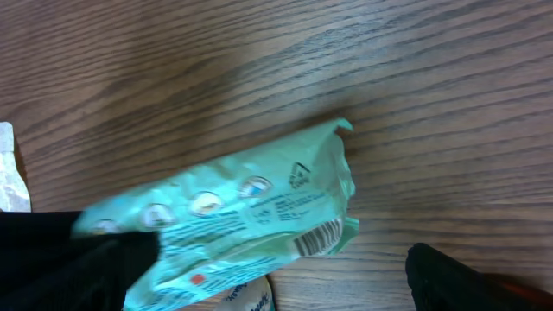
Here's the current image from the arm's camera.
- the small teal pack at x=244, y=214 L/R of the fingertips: left
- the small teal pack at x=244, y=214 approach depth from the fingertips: 2.0 centimeters
